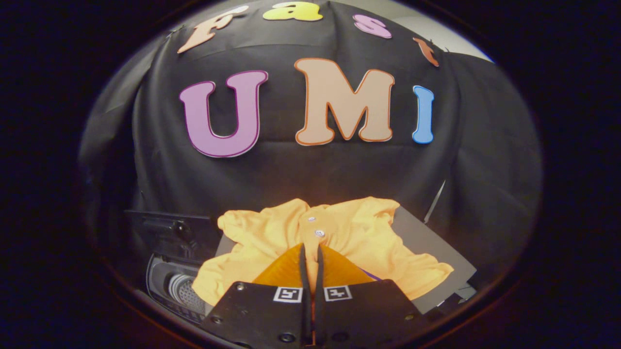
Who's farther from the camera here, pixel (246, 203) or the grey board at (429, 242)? Pixel (246, 203).
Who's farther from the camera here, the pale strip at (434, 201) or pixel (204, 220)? The pale strip at (434, 201).
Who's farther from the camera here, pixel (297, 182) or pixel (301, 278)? Pixel (297, 182).
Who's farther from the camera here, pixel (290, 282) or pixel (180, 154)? Pixel (180, 154).
